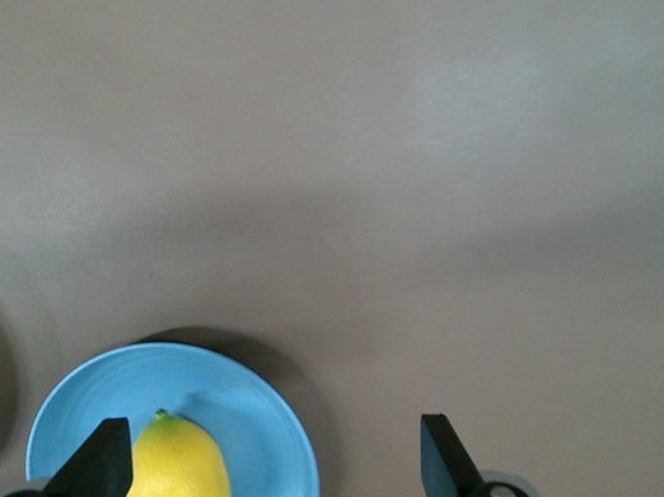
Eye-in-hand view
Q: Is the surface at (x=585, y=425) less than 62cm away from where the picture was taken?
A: Yep.
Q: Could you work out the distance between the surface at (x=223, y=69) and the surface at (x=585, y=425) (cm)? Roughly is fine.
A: 34cm.
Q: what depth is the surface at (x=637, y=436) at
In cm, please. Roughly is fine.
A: 34cm.
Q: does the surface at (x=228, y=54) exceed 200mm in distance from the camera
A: Yep.
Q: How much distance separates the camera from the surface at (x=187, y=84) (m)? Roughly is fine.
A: 0.31m.
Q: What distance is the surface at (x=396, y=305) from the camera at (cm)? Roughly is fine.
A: 33cm.
